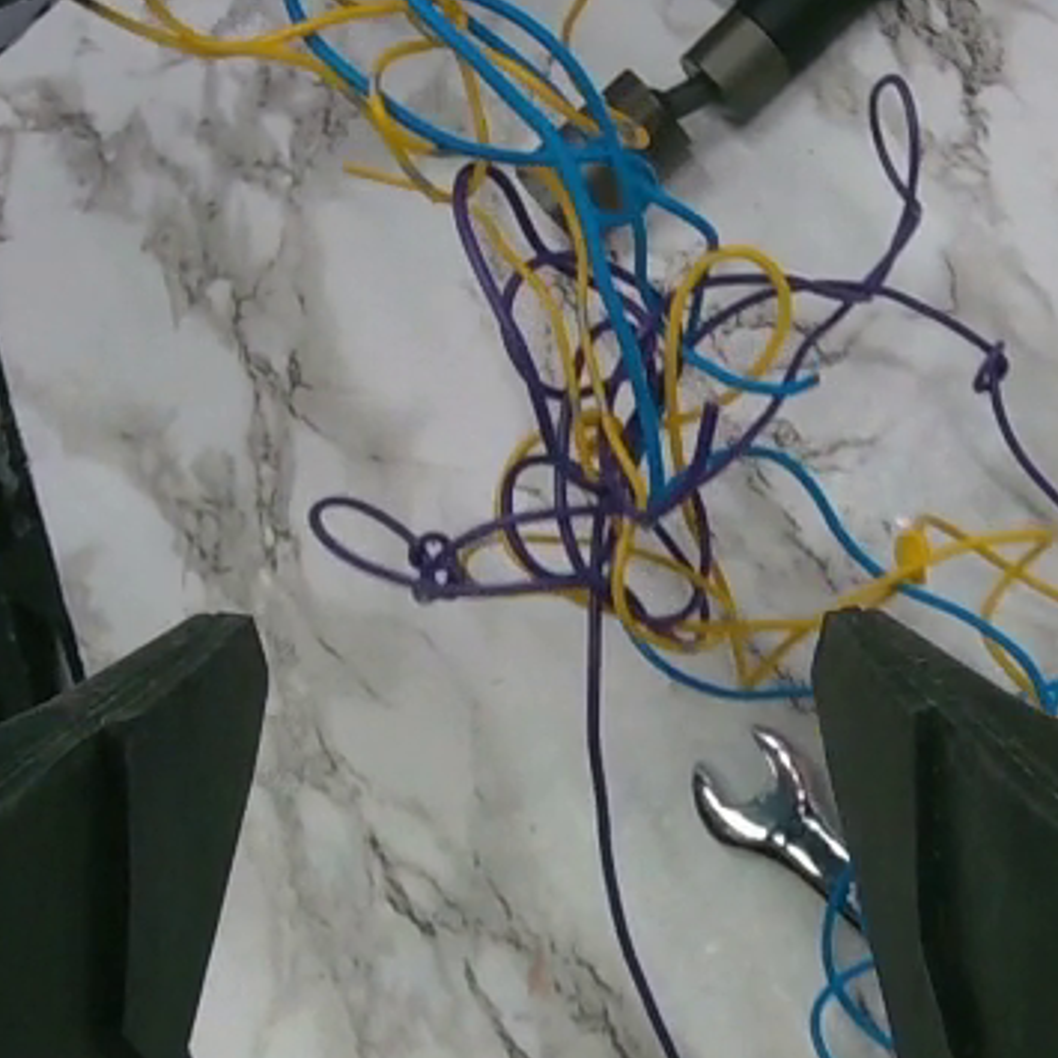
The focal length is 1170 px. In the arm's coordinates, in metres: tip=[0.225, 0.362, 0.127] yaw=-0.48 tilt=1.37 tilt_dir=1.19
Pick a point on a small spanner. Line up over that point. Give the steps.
Small spanner: pixel (785, 821)
Spot straight below the gripper: (784, 802)
Error right in the image ≈ 0.000 m
Error up in the image ≈ -0.004 m
Image right, in the arm's axes = (cos(yaw), sin(yaw)) = (cos(-0.48), sin(-0.48)) = (0.887, -0.462)
Image up, in the arm's axes = (-sin(yaw), cos(yaw)) = (0.462, 0.887)
Move = error right * image right + error up * image up = 0.000 * (0.887, -0.462) + (-0.004) * (0.462, 0.887) = (-0.002, -0.004) m
Goal = tip + move = (0.225, 0.362) + (-0.002, -0.004) = (0.223, 0.358) m
Distance to move = sqrt((-0.002)^2 + (-0.004)^2) = 0.004 m
Lined up to begin with (within 0.02 m)? 0.004 < 0.02, so yes
